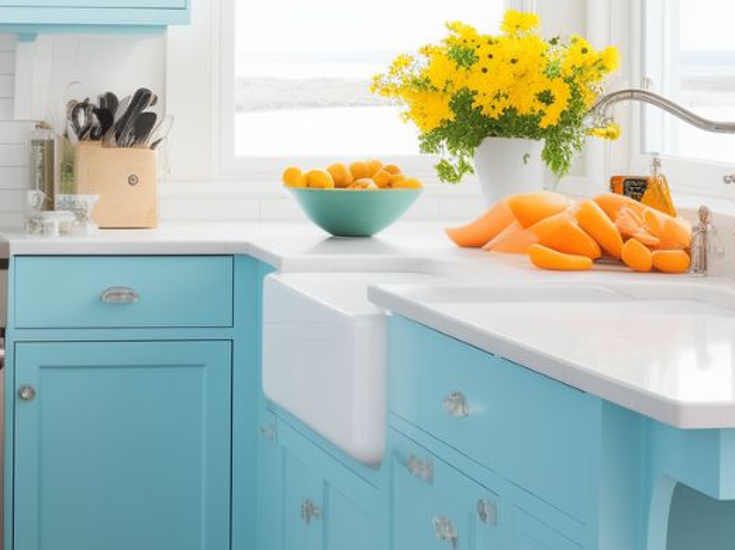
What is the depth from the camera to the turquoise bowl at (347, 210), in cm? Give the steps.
Opposite edges: (292, 194), (420, 194)
True size across the view ≈ 28.2 cm
Size in pixels = 420 - 292 = 128 px
Focal length ≈ 2200 px
Distance from the camera = focal length × true size / size in pixels = 2200 × 28.2 / 128 = 484.7 cm
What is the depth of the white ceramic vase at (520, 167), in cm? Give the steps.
Opposite edges: (474, 173), (555, 173)
True size across the view ≈ 17.7 cm
Size in pixels = 555 - 474 = 81 px
Distance from the camera = focal length × true size / size in pixels = 2200 × 17.7 / 81 = 480.7 cm
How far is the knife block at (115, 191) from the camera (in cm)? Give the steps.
Opposite edges: (111, 145), (111, 230)
True size across the view ≈ 19.8 cm
Size in pixels = 230 - 145 = 85 px
Distance from the camera = focal length × true size / size in pixels = 2200 × 19.8 / 85 = 512.5 cm
